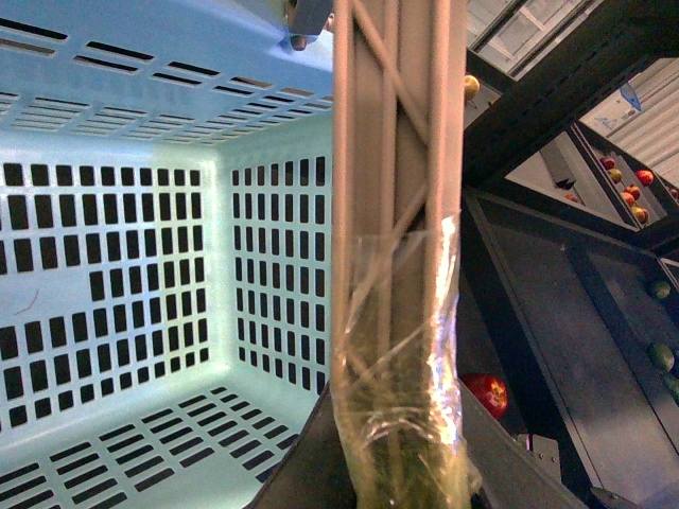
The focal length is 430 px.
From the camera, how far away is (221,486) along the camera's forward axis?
10.13 inches

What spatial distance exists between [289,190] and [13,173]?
0.179 meters

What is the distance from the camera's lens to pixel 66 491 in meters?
0.246

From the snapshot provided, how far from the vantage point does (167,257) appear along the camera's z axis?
0.326 m

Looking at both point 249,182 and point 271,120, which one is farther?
point 249,182

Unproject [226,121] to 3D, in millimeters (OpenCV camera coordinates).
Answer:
(-68, -83, 252)

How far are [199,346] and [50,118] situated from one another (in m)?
0.200

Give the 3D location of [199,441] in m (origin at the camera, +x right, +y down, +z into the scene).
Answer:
(-0.096, 0.125, 0.288)

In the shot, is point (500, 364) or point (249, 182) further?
point (500, 364)

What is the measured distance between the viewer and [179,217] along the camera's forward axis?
33.0 cm

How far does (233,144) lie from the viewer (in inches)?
12.37

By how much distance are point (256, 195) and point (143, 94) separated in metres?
0.147

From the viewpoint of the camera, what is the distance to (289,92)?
0.692ft

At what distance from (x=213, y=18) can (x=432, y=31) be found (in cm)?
11.4

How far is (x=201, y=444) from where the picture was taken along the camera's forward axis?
0.937ft

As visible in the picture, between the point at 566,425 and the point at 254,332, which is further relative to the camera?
the point at 566,425

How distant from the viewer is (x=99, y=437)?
0.934 feet
